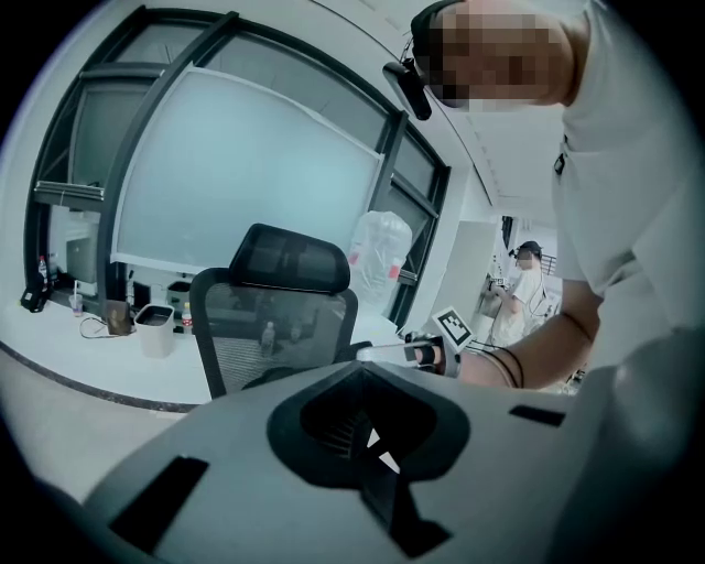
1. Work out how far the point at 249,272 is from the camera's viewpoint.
37 cm
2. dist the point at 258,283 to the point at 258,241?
11 cm
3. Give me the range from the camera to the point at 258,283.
39 cm
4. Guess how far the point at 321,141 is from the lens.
96 cm
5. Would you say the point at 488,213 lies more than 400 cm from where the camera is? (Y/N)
N
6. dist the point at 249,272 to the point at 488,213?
319 cm
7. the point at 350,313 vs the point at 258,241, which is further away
The point at 350,313
